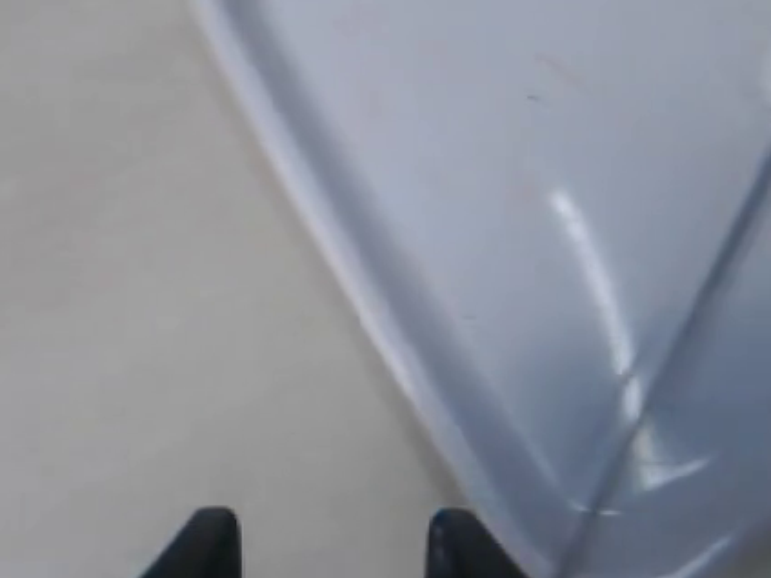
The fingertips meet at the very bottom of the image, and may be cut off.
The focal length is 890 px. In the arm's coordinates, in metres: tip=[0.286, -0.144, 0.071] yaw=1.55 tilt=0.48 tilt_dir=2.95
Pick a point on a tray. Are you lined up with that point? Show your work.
Tray: pixel (515, 129)
Spot straight below the gripper: (303, 519)
Error right in the picture ≈ 0.051 m
Error up in the picture ≈ 0.093 m
Picture right, in the arm's axes = (cos(yaw), sin(yaw)) = (cos(1.55), sin(1.55)) = (0.021, 1.000)
Picture up, in the arm's axes = (-sin(yaw), cos(yaw)) = (-1.000, 0.021)
Move = error right × picture right + error up × picture up = 0.051 × (0.021, 1.000) + 0.093 × (-1.000, 0.021) = (-0.092, 0.053) m
New position = tip + move = (0.286, -0.144) + (-0.092, 0.053) = (0.194, -0.091) m
Distance to move = √((-0.092)² + 0.053²) = 0.106 m
Lined up (within 0.02 m)? 0.106 ≥ 0.02, so no
